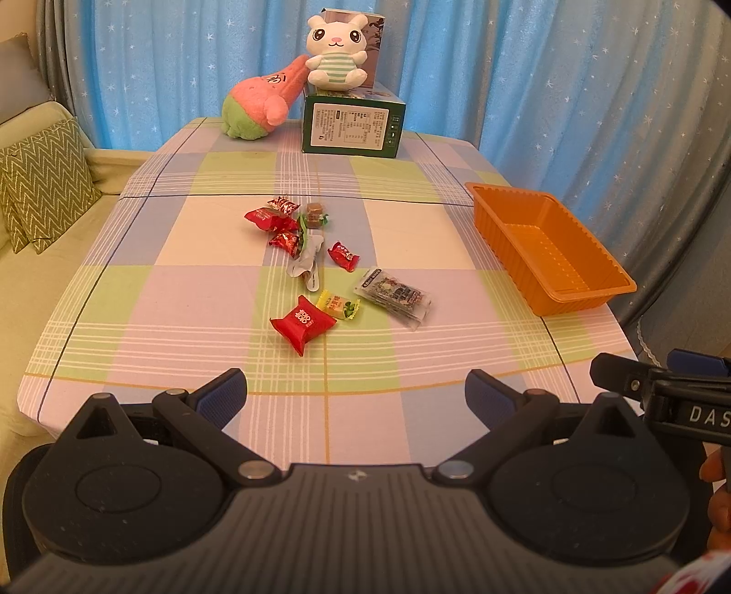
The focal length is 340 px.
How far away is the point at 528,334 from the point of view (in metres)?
0.396

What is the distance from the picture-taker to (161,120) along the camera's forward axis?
3.426 ft

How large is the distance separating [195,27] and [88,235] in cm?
77.7

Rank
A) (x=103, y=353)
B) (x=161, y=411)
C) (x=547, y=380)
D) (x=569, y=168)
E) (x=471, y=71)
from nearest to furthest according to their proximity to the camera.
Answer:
(x=161, y=411) → (x=103, y=353) → (x=547, y=380) → (x=471, y=71) → (x=569, y=168)

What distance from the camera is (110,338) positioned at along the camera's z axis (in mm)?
303

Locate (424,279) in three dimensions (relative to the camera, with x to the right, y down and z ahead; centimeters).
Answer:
(9.0, -1.3, 44.3)

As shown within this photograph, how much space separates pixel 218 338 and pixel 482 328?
30.4 centimetres

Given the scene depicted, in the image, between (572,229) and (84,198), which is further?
(84,198)

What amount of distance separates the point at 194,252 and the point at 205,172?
0.238 m

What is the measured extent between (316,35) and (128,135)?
1026 mm

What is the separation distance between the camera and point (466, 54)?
30.33 inches

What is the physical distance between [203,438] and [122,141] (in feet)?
5.126

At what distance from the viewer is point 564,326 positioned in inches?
16.31

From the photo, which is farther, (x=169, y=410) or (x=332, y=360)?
(x=332, y=360)

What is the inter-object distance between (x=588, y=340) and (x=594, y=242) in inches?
7.40

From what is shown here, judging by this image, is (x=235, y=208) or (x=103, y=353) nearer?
(x=103, y=353)

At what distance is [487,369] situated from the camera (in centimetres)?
35.2

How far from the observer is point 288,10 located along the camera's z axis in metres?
0.748

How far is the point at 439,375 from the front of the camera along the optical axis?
1.117 ft

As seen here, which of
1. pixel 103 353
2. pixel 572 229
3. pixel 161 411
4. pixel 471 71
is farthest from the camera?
pixel 471 71

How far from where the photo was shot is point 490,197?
549 mm

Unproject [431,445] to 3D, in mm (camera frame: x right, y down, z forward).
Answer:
(68, 143, 284)

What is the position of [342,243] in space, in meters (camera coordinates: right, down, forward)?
(-0.019, -0.063, 0.472)
